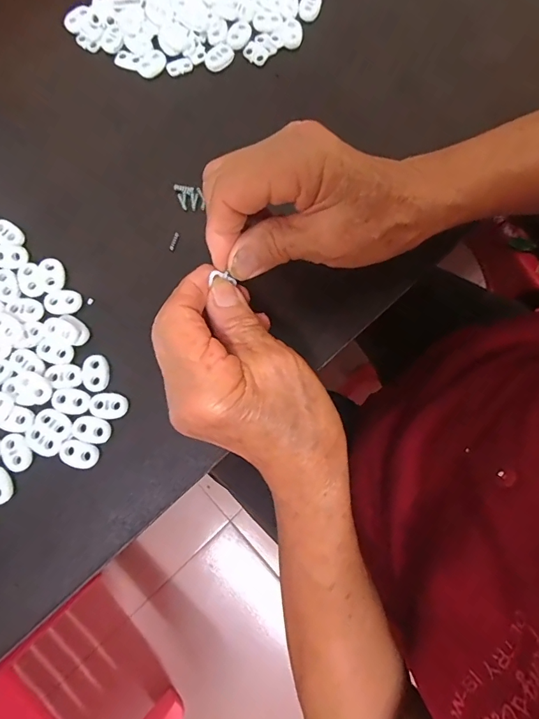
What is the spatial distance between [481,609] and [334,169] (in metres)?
0.228

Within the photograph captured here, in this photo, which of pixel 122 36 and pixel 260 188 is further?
pixel 122 36

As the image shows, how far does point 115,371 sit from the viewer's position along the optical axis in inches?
10.68

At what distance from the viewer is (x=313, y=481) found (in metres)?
0.202

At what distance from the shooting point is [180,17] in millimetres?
310

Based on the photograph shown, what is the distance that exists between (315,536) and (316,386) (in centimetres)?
7.5

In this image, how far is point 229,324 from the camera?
212 mm

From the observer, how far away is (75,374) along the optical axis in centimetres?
26.5

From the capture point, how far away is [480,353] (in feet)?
1.234

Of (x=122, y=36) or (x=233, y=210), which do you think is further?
(x=122, y=36)

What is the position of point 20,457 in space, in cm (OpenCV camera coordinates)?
(-14.6, 5.7, 25.5)

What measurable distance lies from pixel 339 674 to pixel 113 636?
91.6 cm

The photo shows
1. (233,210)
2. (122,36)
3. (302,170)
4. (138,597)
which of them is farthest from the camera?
(138,597)

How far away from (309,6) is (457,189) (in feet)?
0.725

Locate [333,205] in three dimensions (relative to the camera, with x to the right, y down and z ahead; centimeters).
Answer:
(2.8, -6.7, 18.9)

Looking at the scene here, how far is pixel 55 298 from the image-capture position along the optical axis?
0.897 feet

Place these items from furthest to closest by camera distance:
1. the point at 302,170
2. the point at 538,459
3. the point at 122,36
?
1. the point at 122,36
2. the point at 538,459
3. the point at 302,170

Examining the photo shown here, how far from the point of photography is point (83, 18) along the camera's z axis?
0.314 metres

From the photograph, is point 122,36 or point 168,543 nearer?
point 122,36

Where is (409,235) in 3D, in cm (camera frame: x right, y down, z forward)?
(6.7, -5.9, 20.7)

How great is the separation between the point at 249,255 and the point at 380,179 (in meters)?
0.070

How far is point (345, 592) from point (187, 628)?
0.981m

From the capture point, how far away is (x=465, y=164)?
214mm
